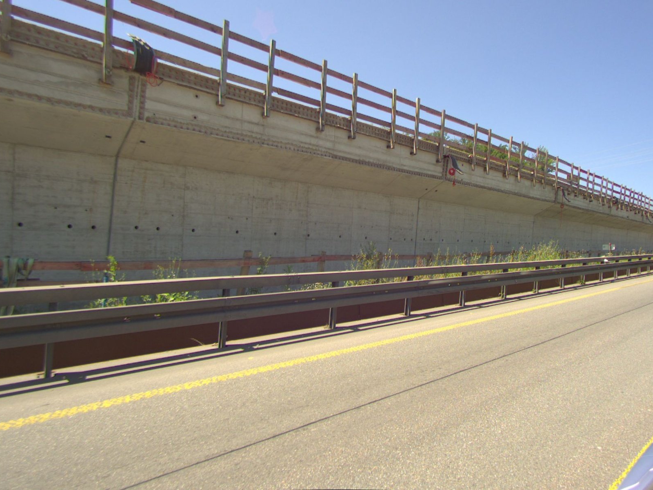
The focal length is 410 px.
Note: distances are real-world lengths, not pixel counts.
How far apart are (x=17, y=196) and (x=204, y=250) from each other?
3598 millimetres

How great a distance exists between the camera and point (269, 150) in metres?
9.66

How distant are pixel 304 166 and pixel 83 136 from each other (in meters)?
4.99

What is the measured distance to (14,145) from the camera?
293 inches

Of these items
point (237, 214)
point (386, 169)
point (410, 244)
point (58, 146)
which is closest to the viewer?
point (58, 146)

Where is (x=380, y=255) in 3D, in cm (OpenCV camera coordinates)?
(154, 28, 1140)

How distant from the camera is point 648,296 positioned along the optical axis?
10873 mm

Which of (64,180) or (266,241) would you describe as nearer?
(64,180)

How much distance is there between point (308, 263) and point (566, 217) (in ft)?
63.9

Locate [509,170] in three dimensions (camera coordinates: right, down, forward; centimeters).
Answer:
(761, -300, 1655)

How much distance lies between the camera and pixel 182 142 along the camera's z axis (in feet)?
28.3

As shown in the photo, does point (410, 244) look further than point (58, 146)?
Yes

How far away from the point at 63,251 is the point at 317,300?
5.22 meters

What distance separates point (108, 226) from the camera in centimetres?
844

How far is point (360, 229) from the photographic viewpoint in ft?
42.5

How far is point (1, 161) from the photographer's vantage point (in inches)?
289

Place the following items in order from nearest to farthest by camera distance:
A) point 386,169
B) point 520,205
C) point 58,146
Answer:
point 58,146 → point 386,169 → point 520,205

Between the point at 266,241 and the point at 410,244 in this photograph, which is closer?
the point at 266,241

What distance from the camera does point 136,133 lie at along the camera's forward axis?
8041 mm

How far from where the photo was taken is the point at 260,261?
8698mm

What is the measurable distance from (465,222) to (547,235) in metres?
8.58

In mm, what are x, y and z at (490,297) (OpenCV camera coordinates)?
(4718, 1442, 11497)

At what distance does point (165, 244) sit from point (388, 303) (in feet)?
16.7
